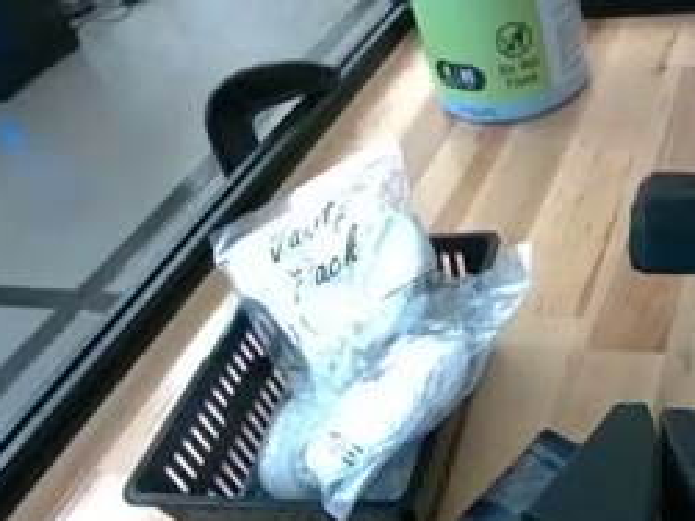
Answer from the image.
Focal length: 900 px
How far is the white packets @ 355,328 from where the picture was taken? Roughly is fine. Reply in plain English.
It's roughly 38cm from the lens.
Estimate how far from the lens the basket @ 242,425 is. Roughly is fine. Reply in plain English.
The basket @ 242,425 sits about 41cm away.
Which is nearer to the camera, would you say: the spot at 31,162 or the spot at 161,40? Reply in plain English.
The spot at 31,162 is closer.
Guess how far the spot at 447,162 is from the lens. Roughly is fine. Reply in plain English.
That's 59cm.
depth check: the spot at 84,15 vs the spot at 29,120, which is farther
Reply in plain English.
The spot at 84,15 lies farther out.
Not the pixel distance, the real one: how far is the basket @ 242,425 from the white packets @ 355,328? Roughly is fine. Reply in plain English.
Roughly 7cm in a straight line.
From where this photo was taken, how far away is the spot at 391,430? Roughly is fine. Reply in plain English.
About 31cm.
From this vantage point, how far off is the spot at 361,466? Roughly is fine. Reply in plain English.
31cm or so.
